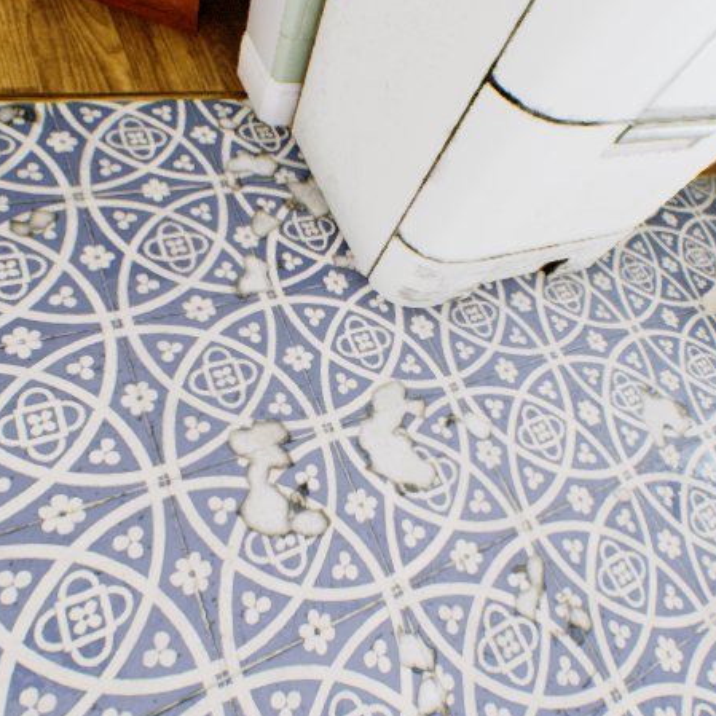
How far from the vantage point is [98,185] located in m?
1.49

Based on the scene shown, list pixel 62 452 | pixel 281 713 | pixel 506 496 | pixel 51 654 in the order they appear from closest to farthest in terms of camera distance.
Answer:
pixel 51 654 < pixel 281 713 < pixel 62 452 < pixel 506 496

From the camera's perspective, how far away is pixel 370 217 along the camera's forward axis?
1569 mm

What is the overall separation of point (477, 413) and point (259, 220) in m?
0.92

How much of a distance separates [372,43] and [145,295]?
2.98 ft

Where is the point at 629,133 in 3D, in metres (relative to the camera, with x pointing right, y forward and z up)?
(0.62, 1.23, 0.52)

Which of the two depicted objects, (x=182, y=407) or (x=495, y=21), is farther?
(x=182, y=407)

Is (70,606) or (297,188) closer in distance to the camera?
(70,606)

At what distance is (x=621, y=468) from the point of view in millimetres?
1675

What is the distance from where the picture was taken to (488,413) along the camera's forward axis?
160cm

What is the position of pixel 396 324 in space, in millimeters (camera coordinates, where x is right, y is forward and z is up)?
(117, 1635, 105)

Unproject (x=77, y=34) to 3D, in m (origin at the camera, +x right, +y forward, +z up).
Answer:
(-0.99, 1.75, 1.13)

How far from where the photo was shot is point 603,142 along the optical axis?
1239 mm

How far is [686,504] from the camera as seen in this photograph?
1.70m

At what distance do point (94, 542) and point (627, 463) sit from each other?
1.57 metres

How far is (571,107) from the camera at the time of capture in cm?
108

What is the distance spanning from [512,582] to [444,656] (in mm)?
276

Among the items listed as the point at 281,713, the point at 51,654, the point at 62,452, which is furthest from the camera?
the point at 62,452

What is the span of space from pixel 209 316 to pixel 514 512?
102cm

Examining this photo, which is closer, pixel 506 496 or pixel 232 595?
pixel 232 595

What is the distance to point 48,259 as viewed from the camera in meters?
1.33

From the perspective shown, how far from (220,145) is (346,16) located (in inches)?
22.6

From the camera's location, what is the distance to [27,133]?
1.50m
